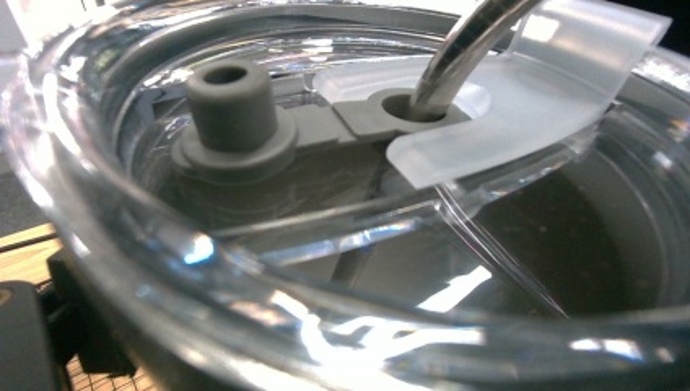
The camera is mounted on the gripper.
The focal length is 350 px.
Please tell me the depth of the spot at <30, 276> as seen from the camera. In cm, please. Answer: 33.9 cm.
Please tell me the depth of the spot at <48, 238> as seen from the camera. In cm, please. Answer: 37.4 cm.
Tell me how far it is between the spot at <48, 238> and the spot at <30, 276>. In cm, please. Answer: 5.0 cm.
